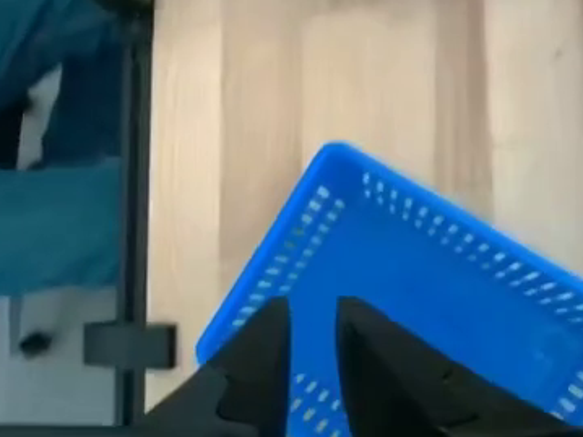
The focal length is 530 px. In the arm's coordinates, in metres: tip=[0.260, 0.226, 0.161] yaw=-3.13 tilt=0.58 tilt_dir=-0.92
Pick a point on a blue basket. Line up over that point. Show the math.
Blue basket: at (372, 241)
Where the gripper would land: (400, 295)
Offset right in the picture: about -0.013 m
Offset up in the picture: about 0.026 m
Picture right, in the arm's axes = (cos(yaw), sin(yaw)) = (cos(-3.13), sin(-3.13)) = (-1.000, -0.012)
Picture up, in the arm's axes = (-sin(yaw), cos(yaw)) = (0.012, -1.000)
Move = offset right * picture right + offset up * picture up = -0.013 * (-1.000, -0.012) + 0.026 * (0.012, -1.000) = (0.013, -0.026) m
Target = tip + move = (0.260, 0.226) + (0.013, -0.026) = (0.273, 0.200) m
Distance to move = sqrt(0.013^2 + (-0.026)^2) = 0.029 m
Already lined up (within 0.02 m)? 0.029 >= 0.02, so no
